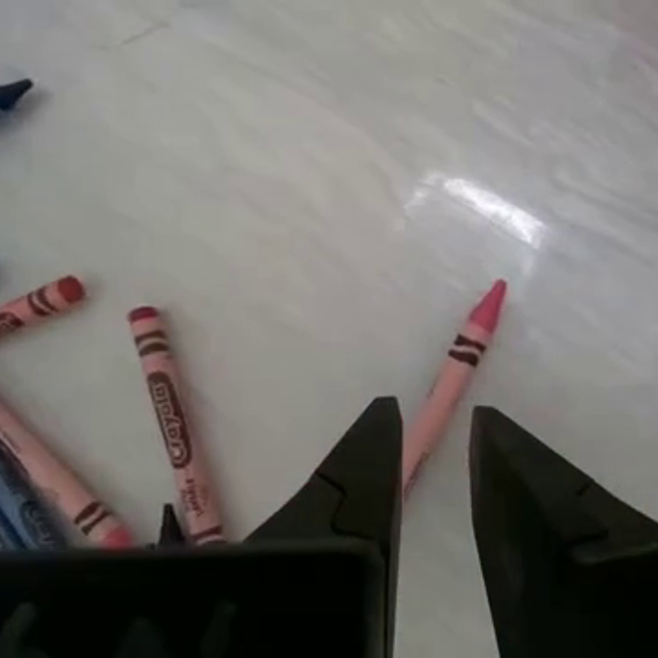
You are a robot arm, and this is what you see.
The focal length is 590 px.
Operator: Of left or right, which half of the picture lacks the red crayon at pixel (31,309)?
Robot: right
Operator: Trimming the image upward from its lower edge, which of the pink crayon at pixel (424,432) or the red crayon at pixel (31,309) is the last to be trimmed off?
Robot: the red crayon
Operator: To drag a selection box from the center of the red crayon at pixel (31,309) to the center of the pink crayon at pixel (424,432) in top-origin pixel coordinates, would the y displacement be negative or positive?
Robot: positive
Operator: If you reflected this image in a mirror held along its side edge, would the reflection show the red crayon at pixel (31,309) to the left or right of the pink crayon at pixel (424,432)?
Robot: right
